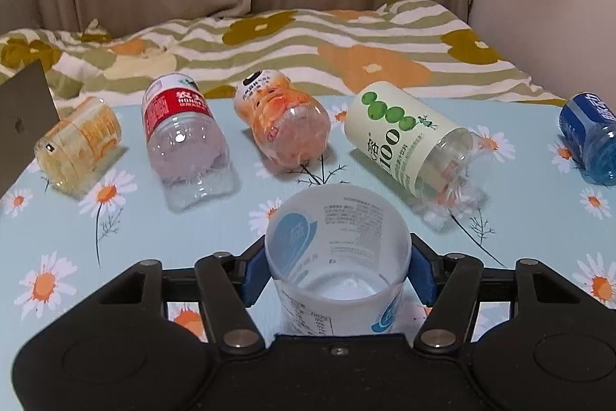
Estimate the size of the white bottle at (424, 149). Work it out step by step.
True span: about 13.0 cm
Edges: (358, 94), (482, 198)
Apparent span = sqrt((482 - 358)^2 + (198 - 94)^2) = 162 px
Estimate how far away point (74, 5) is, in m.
1.06
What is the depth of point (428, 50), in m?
0.92
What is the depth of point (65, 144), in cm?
21.4
